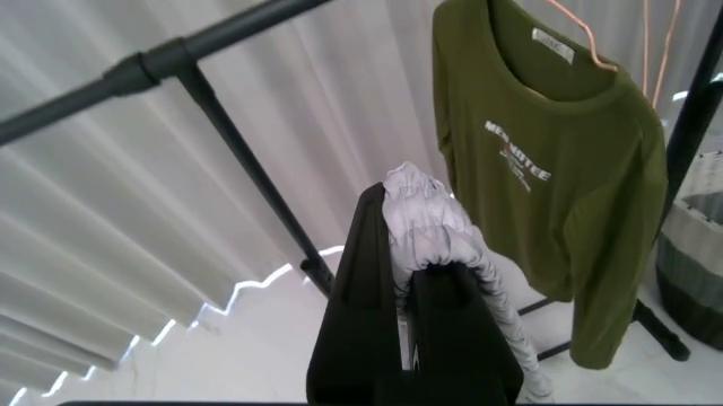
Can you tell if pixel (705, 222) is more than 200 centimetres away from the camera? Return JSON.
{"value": false}
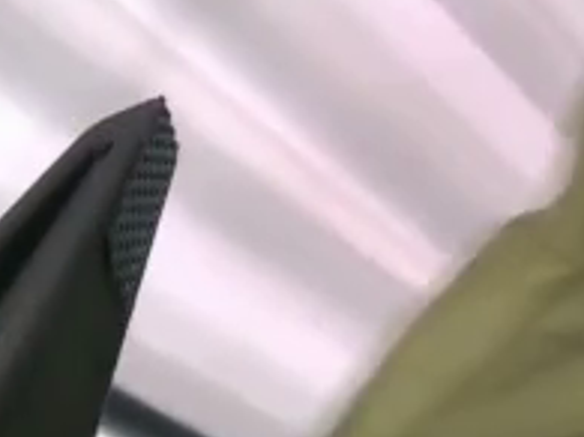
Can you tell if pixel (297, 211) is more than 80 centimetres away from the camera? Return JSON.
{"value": true}
